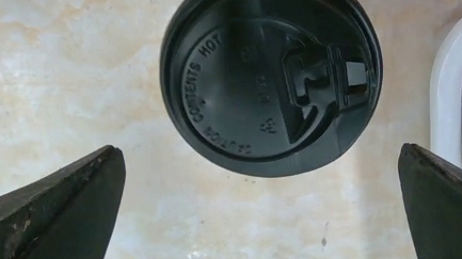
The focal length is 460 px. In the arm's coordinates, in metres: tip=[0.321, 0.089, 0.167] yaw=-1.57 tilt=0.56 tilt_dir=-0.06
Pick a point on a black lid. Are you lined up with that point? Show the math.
Black lid: at (271, 61)
Spot straight below the gripper: (259, 111)
Error right in the picture ≈ 0.005 m
Error up in the picture ≈ 0.021 m
Picture right, in the arm's axes = (cos(yaw), sin(yaw)) = (cos(-1.57), sin(-1.57)) = (0.001, -1.000)
Picture up, in the arm's axes = (-sin(yaw), cos(yaw)) = (1.000, 0.001)
Move = error right × picture right + error up × picture up = 0.005 × (0.001, -1.000) + 0.021 × (1.000, 0.001) = (0.021, -0.005) m
Goal = tip + move = (0.321, 0.089) + (0.021, -0.005) = (0.342, 0.084) m
Distance to move = √(0.021² + (-0.005)²) = 0.022 m
Lined up (within 0.02 m)? 0.022 ≥ 0.02, so no
